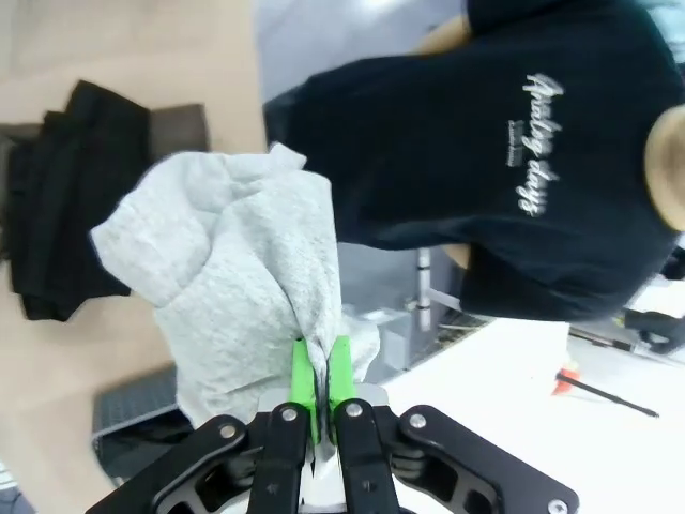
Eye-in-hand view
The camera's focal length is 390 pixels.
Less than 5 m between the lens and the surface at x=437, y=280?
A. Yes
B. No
A.
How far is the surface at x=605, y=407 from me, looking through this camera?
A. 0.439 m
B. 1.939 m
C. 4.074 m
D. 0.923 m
B.
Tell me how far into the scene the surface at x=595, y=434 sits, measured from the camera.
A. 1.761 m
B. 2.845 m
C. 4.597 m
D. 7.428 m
A.
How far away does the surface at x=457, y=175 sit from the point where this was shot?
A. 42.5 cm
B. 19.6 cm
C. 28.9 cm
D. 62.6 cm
A.
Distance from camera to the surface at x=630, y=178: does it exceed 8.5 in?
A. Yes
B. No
A.
